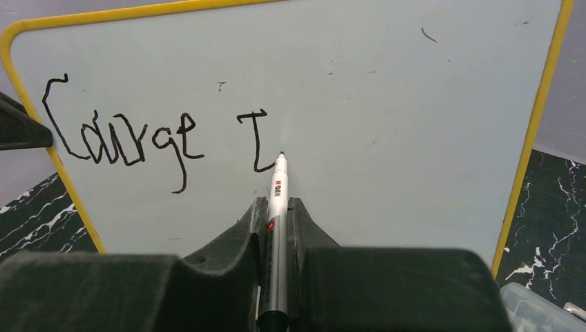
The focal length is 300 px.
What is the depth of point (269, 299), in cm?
8.7
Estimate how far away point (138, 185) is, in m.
0.233
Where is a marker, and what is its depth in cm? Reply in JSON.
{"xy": [273, 318], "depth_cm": 8.4}
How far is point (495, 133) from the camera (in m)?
0.205
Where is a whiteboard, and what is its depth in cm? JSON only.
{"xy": [387, 86], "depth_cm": 19.6}
